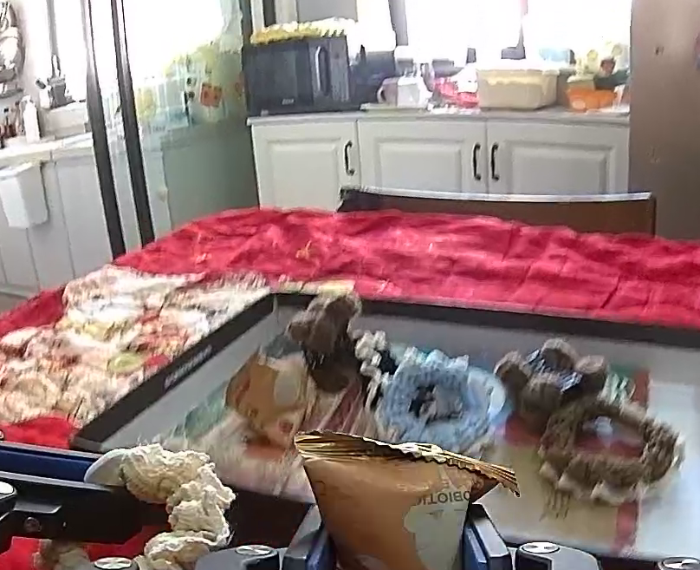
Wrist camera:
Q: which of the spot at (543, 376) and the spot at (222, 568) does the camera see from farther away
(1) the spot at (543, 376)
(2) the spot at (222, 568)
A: 1
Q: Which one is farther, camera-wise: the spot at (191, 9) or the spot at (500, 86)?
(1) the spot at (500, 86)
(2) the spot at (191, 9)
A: 2
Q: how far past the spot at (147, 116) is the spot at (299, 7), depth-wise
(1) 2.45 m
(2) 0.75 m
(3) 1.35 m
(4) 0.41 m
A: 4
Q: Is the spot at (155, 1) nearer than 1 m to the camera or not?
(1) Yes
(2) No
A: 2
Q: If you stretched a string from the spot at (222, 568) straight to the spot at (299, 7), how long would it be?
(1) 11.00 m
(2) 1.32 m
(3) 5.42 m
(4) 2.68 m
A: 4
